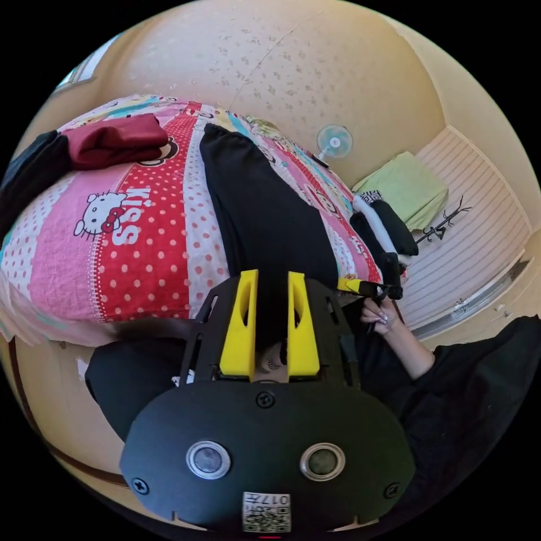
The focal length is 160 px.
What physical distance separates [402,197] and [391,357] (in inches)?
90.40

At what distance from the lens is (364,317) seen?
14.76 inches

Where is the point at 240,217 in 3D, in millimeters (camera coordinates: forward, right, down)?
(252, -57, -97)

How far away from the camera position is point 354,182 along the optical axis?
79.20 inches

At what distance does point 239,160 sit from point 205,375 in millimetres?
445

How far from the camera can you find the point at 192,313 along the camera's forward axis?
0.635ft

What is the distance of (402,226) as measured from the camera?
575mm

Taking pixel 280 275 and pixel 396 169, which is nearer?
pixel 280 275

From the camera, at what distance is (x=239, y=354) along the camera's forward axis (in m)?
0.066

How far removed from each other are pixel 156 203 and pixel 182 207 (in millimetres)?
42

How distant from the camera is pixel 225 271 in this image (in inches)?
8.44

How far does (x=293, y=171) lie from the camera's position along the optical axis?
2.248ft

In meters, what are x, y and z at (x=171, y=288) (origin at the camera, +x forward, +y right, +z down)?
(0.168, -0.124, 0.015)

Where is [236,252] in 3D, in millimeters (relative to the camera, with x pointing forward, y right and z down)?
(220, -53, -32)

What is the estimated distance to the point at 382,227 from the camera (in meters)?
0.599

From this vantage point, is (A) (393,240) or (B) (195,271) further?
(A) (393,240)

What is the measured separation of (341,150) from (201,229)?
1800mm

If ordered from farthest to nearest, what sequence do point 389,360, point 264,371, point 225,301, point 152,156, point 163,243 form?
1. point 264,371
2. point 389,360
3. point 152,156
4. point 163,243
5. point 225,301

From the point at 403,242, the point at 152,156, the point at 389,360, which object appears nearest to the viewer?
the point at 152,156

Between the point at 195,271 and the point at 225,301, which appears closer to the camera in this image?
the point at 225,301

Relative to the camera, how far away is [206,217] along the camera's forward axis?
0.221 metres

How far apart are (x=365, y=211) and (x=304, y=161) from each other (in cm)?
65.4

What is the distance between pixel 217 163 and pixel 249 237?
22.0cm
